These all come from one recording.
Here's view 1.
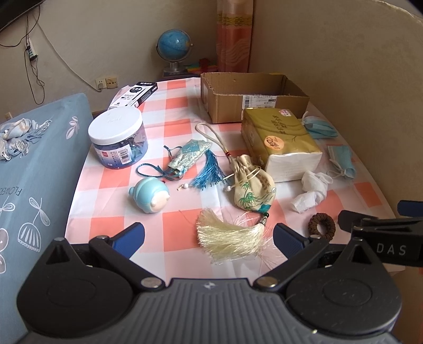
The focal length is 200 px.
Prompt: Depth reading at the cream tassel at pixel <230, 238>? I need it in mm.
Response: 237 millimeters

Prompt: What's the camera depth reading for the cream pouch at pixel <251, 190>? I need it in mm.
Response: 275 millimeters

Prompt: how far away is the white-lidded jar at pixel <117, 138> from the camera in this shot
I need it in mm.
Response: 280 millimeters

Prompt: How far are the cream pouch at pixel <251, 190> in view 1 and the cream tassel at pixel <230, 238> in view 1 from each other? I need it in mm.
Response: 76 millimeters

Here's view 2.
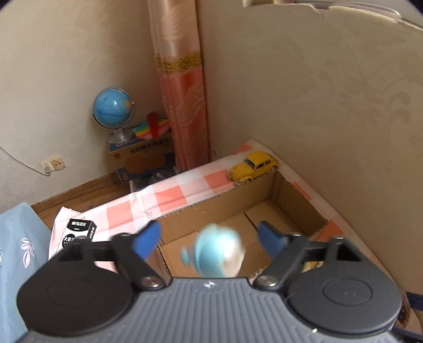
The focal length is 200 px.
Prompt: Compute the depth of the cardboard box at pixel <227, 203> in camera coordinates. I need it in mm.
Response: 323 millimeters

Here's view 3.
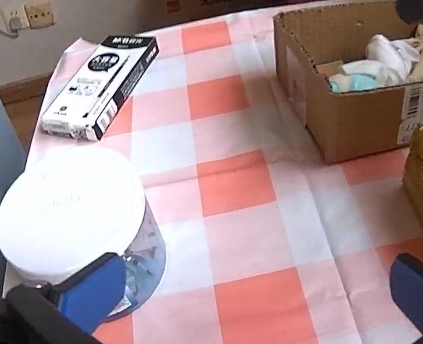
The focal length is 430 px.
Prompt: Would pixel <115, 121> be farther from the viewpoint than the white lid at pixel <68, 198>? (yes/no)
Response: yes

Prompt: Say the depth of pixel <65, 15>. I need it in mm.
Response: 1295 millimeters

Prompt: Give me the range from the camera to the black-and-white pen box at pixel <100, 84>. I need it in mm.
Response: 434 millimeters

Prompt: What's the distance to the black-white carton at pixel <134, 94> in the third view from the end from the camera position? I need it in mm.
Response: 477 millimeters

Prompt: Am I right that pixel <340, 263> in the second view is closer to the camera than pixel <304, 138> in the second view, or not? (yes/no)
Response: yes

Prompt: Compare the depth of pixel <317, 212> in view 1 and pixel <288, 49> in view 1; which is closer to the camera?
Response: pixel <317, 212> in view 1

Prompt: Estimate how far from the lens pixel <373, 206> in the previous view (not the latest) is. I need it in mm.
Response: 251 millimeters

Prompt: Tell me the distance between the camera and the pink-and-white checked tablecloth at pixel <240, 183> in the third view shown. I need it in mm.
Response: 341 millimeters

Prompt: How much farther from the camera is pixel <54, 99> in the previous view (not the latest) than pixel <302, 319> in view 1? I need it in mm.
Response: 734 millimeters

